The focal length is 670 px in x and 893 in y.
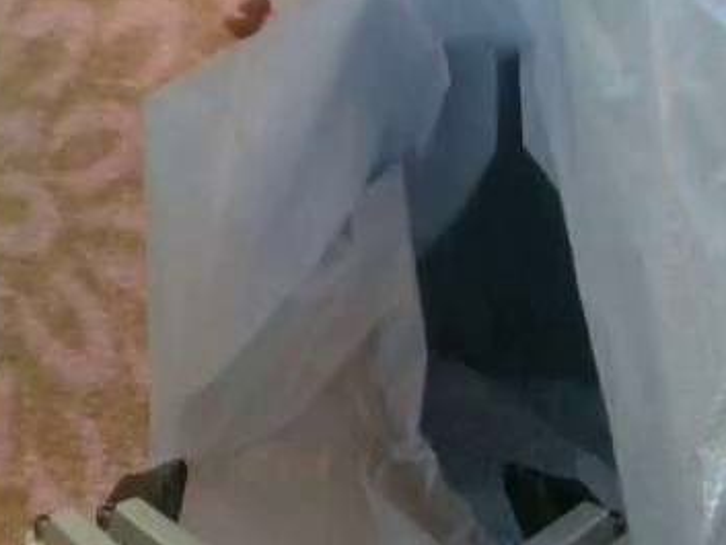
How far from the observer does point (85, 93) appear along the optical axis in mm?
437

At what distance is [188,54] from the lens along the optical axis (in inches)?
18.76

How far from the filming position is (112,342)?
418mm

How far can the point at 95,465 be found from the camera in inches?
15.78

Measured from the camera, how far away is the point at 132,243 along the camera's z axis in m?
0.435

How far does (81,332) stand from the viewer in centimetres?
41.0

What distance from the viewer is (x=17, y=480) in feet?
1.245

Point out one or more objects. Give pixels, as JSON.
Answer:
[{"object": "film", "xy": [589, 171]}, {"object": "dark bin", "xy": [496, 270]}]

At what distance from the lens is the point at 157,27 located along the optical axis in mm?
469

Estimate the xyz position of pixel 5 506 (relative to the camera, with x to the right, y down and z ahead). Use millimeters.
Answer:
(-210, 103, 375)

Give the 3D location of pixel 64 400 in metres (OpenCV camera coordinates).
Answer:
(-0.185, 0.059, 0.399)

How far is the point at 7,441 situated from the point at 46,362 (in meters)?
0.041
